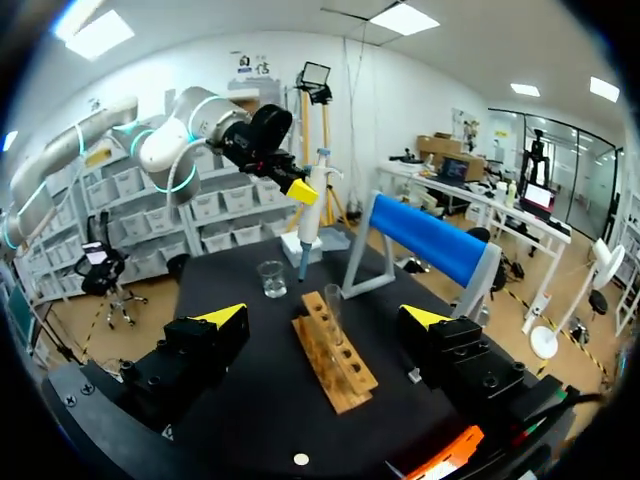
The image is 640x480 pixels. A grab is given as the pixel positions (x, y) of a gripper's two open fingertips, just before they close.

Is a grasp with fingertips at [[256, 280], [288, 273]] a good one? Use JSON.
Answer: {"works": true}

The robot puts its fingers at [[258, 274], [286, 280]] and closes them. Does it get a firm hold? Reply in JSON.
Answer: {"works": true}

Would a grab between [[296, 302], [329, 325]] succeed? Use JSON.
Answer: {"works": false, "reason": "misses"}

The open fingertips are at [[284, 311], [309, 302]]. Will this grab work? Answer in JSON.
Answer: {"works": false, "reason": "finger_hits_object"}

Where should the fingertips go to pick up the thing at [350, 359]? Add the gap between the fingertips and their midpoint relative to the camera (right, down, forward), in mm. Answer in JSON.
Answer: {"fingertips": [[320, 292], [353, 312]], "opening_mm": 62, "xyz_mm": [17, 96, 285]}

